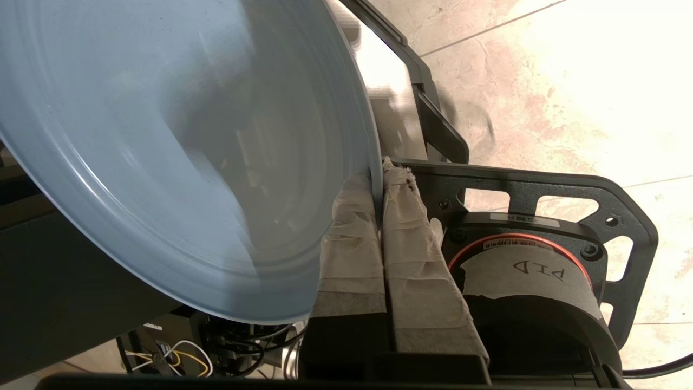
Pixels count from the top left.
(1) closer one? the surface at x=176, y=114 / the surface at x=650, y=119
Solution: The surface at x=176, y=114
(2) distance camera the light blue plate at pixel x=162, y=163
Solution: 19.4 centimeters
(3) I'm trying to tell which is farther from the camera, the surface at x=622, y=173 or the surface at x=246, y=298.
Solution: The surface at x=622, y=173
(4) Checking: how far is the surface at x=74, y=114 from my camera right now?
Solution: 17.8 centimeters
